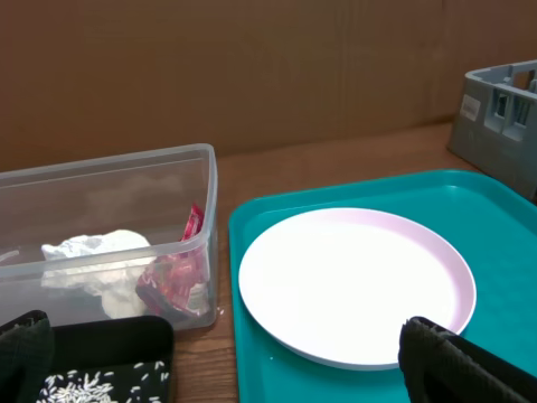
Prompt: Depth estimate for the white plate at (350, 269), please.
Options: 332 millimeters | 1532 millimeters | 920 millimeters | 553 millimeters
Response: 332 millimeters

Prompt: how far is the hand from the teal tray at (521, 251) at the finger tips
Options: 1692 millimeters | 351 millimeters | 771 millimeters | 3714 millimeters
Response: 351 millimeters

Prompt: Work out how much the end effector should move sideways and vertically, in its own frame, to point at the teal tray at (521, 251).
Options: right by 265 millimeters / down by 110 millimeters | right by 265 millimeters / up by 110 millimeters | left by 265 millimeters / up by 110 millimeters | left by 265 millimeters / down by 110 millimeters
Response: right by 265 millimeters / down by 110 millimeters

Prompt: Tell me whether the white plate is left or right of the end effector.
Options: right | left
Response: right

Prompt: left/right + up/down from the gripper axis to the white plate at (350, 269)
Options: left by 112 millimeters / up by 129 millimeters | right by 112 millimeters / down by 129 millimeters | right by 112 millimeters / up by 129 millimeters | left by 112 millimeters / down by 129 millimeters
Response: right by 112 millimeters / down by 129 millimeters

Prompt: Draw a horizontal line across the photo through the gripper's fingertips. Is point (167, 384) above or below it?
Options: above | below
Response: below

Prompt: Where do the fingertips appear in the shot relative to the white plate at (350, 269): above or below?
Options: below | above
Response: below

